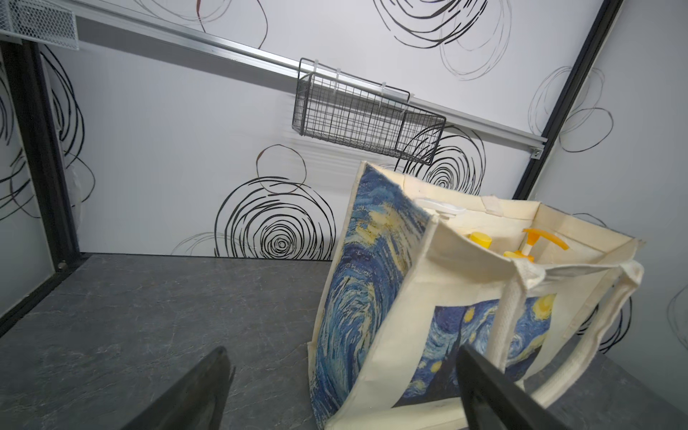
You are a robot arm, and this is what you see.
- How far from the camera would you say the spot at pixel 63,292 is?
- The spot at pixel 63,292 sits about 400 mm away.
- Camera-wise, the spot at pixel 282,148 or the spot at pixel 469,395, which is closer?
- The spot at pixel 469,395 is nearer.
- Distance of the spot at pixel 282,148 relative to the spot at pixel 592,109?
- About 856 mm, straight-line.
